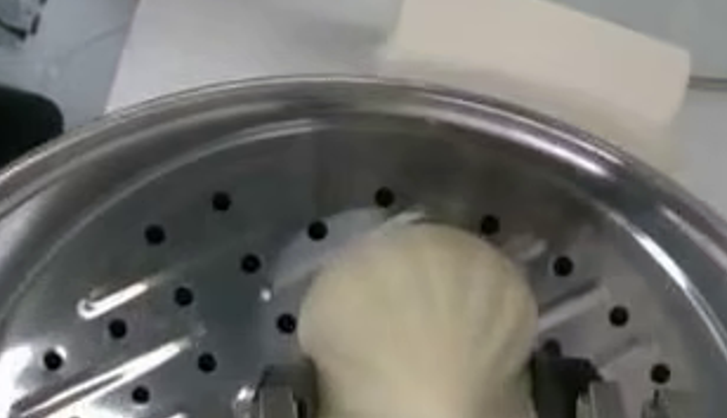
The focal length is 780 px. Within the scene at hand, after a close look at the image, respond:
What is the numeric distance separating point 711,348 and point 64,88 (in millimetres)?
844

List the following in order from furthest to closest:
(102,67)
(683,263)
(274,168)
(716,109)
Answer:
(102,67) > (716,109) > (274,168) > (683,263)

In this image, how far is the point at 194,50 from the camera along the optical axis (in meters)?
0.405

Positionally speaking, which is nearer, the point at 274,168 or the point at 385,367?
the point at 385,367

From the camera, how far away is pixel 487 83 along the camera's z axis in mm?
203

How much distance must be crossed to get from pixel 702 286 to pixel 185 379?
0.165 meters

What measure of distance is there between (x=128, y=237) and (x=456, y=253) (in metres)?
0.108

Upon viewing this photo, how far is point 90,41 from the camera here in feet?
3.058

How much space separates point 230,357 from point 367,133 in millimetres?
89

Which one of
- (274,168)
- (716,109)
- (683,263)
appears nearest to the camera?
(683,263)

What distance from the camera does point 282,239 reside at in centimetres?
25.9

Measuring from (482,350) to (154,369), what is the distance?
111mm

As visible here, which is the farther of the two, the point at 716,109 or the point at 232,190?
the point at 716,109

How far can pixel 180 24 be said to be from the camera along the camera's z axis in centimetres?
40.5

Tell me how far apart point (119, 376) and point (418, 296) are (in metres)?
0.107

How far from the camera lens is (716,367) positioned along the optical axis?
0.248m

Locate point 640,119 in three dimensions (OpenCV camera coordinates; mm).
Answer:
(72, -23, 198)

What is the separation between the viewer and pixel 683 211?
189mm

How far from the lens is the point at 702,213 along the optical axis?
0.186 metres

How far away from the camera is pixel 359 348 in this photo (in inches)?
8.77

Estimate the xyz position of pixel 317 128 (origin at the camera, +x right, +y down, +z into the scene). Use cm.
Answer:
(-1.5, -2.6, 25.1)

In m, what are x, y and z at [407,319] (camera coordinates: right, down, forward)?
(0.013, 0.032, 0.225)

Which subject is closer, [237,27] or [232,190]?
[232,190]
